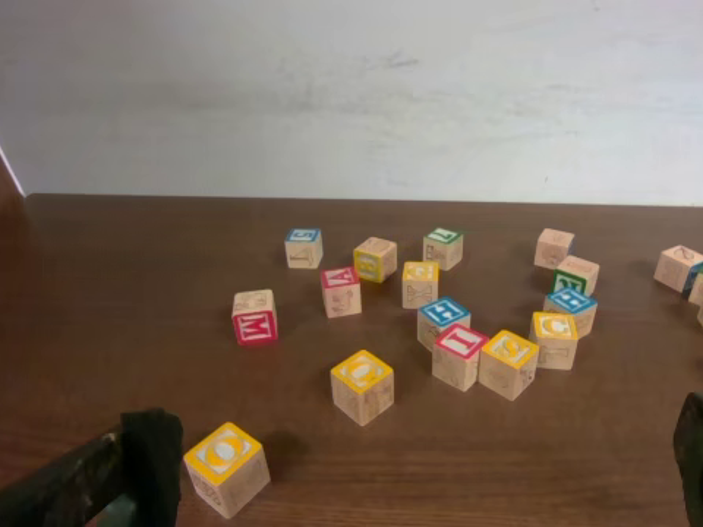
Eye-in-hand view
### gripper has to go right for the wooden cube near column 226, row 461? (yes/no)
No

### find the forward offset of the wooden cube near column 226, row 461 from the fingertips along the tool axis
10.8 cm

